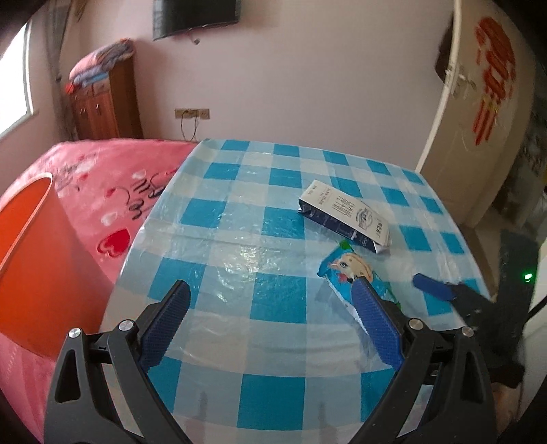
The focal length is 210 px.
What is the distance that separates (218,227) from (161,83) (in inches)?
70.43

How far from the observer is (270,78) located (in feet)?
3.846

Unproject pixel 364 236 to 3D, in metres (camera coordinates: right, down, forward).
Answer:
(0.126, 0.019, 0.263)

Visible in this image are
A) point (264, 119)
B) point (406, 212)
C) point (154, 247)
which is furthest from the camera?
point (264, 119)

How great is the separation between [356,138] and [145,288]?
1.519 meters

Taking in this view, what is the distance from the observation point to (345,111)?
1.213m

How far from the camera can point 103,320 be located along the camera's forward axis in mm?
154

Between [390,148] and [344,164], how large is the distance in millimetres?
1193

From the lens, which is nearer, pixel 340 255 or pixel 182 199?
pixel 340 255

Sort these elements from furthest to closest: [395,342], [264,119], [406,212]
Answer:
[264,119] → [406,212] → [395,342]

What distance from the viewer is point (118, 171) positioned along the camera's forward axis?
54.5 centimetres

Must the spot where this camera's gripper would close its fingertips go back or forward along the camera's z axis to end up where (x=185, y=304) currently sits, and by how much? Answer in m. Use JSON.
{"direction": "back", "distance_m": 0.027}

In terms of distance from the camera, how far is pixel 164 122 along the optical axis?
1575 millimetres

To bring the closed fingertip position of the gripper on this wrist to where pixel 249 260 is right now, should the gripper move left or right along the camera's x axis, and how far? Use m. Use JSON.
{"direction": "left", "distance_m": 0.025}

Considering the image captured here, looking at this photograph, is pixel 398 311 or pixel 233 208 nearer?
pixel 398 311

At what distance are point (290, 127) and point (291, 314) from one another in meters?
1.443

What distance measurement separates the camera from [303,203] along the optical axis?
284mm

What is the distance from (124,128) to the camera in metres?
1.434

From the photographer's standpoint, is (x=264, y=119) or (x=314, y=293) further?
(x=264, y=119)

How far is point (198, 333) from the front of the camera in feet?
0.567

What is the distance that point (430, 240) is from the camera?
293mm

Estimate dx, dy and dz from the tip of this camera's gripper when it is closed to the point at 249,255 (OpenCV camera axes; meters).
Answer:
(-0.025, 0.004, 0.114)

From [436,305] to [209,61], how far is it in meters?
1.725

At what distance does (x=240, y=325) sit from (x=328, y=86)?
1421 mm

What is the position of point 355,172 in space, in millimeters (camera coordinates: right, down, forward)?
(181, -107, 413)

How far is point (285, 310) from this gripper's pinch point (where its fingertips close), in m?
0.090

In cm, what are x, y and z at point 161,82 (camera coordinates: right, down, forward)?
(-92.0, -118.7, 129.4)
